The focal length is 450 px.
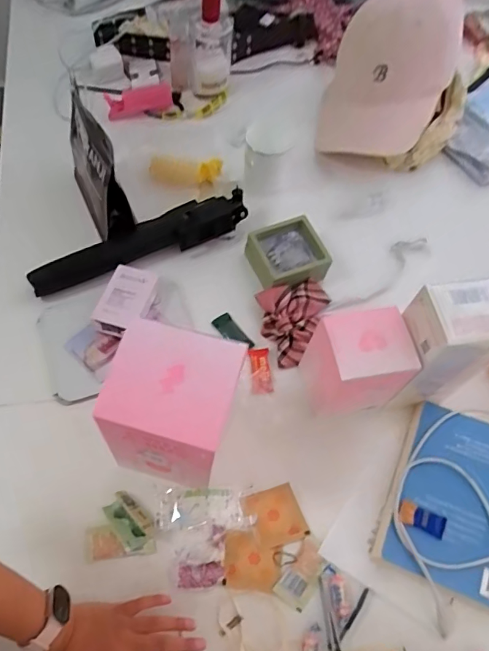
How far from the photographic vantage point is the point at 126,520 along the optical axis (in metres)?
0.483

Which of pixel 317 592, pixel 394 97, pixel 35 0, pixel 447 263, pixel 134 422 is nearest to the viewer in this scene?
pixel 134 422

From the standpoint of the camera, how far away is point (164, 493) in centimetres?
49.0

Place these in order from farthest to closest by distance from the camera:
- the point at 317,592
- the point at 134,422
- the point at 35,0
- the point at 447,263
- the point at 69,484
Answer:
the point at 35,0
the point at 447,263
the point at 69,484
the point at 317,592
the point at 134,422

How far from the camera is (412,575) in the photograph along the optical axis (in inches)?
19.12

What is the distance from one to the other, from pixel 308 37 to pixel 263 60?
103mm

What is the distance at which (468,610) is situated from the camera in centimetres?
47.5

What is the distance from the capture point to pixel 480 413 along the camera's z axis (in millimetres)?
612

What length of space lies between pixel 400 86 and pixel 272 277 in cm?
36.1

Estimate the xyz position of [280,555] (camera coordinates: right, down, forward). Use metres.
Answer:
(0.042, 0.266, 0.483)

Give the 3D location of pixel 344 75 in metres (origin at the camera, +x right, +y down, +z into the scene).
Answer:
(0.145, -0.375, 0.855)

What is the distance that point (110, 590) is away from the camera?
18.30 inches

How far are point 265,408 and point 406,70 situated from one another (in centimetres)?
55.0

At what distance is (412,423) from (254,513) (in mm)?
227

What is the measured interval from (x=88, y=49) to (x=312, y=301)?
677 mm

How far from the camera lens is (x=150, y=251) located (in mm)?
697

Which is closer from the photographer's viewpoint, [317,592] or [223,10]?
[317,592]

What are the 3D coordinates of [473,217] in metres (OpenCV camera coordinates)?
(0.331, -0.143, 0.787)

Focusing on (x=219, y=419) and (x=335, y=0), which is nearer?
(x=219, y=419)

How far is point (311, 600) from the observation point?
1.507ft

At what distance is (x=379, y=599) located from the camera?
468 millimetres

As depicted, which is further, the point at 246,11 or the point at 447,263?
the point at 246,11

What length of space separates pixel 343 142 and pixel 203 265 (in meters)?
0.326
